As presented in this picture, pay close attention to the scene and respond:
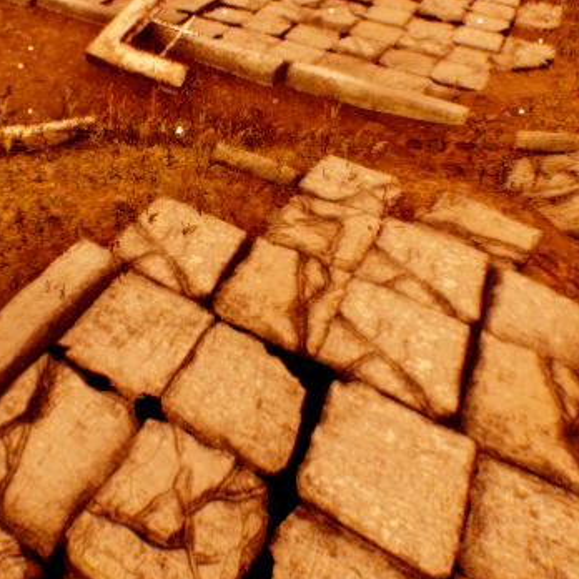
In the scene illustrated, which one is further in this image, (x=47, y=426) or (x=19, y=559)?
(x=47, y=426)

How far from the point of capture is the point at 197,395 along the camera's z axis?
328 centimetres

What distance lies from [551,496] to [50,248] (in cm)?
360

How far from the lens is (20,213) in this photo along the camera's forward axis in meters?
3.96

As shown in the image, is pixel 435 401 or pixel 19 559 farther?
pixel 435 401

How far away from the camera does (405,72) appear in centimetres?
821

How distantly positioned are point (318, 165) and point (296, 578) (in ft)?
11.4

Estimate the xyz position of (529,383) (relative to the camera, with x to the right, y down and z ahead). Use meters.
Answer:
(1.46, 0.54, 3.73)

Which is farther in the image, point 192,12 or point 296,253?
point 192,12

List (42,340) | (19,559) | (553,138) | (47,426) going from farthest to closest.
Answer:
(553,138)
(42,340)
(47,426)
(19,559)

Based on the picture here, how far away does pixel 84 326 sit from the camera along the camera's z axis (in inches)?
134

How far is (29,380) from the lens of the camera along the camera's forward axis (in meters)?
3.09

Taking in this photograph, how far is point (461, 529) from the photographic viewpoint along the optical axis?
3111 millimetres

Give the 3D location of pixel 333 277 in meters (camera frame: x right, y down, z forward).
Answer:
(0.30, -0.12, 4.05)

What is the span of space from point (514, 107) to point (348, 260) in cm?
493

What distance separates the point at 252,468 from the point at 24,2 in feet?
31.0

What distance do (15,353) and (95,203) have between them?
165cm

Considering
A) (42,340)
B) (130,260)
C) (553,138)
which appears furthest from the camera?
(553,138)

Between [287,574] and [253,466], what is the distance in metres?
0.52

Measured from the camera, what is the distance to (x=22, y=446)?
2.86 meters

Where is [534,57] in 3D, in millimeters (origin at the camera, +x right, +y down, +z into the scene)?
(3925, -3822, 8883)

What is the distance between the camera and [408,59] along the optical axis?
8.62 meters

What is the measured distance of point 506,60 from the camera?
29.0 ft
